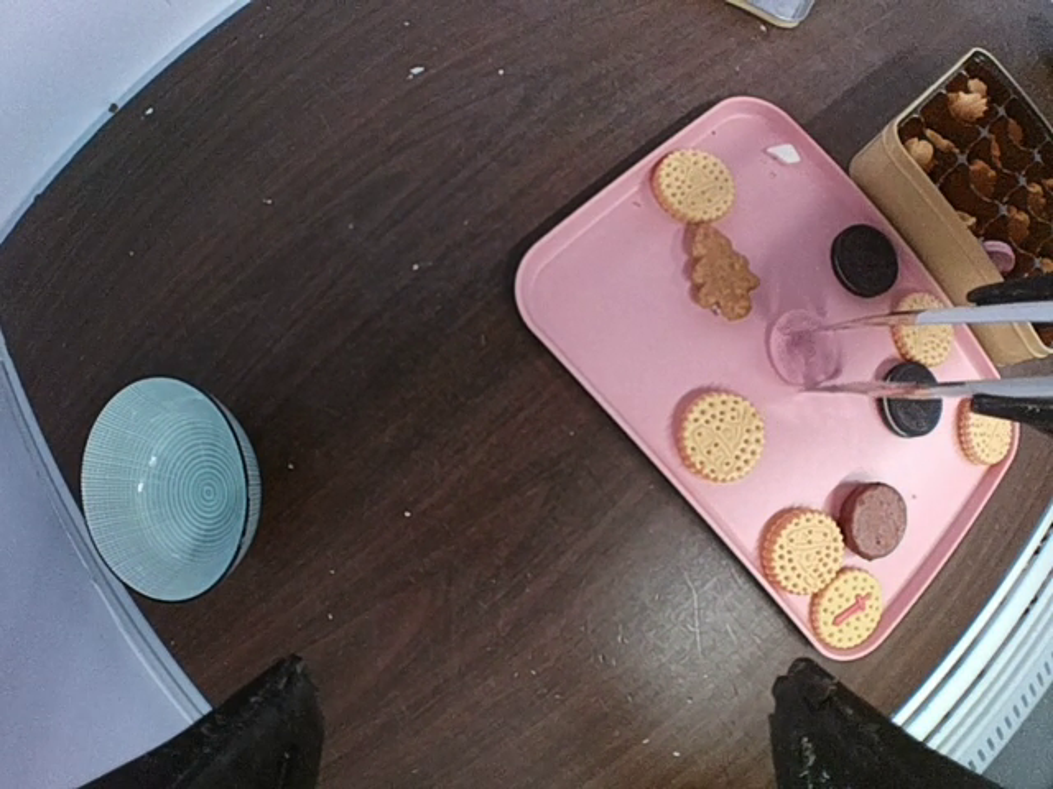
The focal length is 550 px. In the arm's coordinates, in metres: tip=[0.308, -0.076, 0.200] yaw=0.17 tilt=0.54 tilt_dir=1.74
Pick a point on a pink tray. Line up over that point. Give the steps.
Pink tray: pixel (601, 286)
Going straight down, the gripper lands at: (545, 556)
Gap right in the picture ≈ 0.030 m
Gap up in the picture ≈ 0.143 m
Picture right, in the arm's axes = (cos(yaw), sin(yaw)) = (cos(0.17), sin(0.17)) = (0.986, 0.169)
Picture up, in the arm's axes = (-sin(yaw), cos(yaw)) = (-0.169, 0.986)
Move = gap right × picture right + gap up × picture up = 0.030 × (0.986, 0.169) + 0.143 × (-0.169, 0.986) = (0.005, 0.146) m
Target = tip + move = (0.308, -0.076) + (0.005, 0.146) = (0.313, 0.070) m
Length of the move = √(0.005² + 0.146²) = 0.146 m
Already lined up (within 0.02 m)? 0.146 ≥ 0.02, so no
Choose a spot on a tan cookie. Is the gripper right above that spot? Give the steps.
Tan cookie: pixel (721, 426)
Going straight down, the gripper lands at: (545, 556)
Gap right in the picture ≈ 0.092 m
Gap up in the picture ≈ 0.067 m
Picture right, in the arm's axes = (cos(yaw), sin(yaw)) = (cos(0.17), sin(0.17)) = (0.986, 0.169)
Picture up, in the arm's axes = (-sin(yaw), cos(yaw)) = (-0.169, 0.986)
Move = gap right × picture right + gap up × picture up = 0.092 × (0.986, 0.169) + 0.067 × (-0.169, 0.986) = (0.079, 0.082) m
Target = tip + move = (0.308, -0.076) + (0.079, 0.082) = (0.387, 0.006) m
Length of the move = √(0.079² + 0.082²) = 0.114 m
Lined up (within 0.02 m)? 0.114 ≥ 0.02, so no
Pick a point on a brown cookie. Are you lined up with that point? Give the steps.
Brown cookie: pixel (872, 521)
Going straight down, the gripper lands at: (545, 556)
Gap right in the picture ≈ 0.184 m
Gap up in the picture ≈ 0.013 m
Picture right, in the arm's axes = (cos(yaw), sin(yaw)) = (cos(0.17), sin(0.17)) = (0.986, 0.169)
Picture up, in the arm's axes = (-sin(yaw), cos(yaw)) = (-0.169, 0.986)
Move = gap right × picture right + gap up × picture up = 0.184 × (0.986, 0.169) + 0.013 × (-0.169, 0.986) = (0.179, 0.044) m
Target = tip + move = (0.308, -0.076) + (0.179, 0.044) = (0.487, -0.032) m
Length of the move = √(0.179² + 0.044²) = 0.184 m
Lined up (within 0.02 m)? 0.184 ≥ 0.02, so no
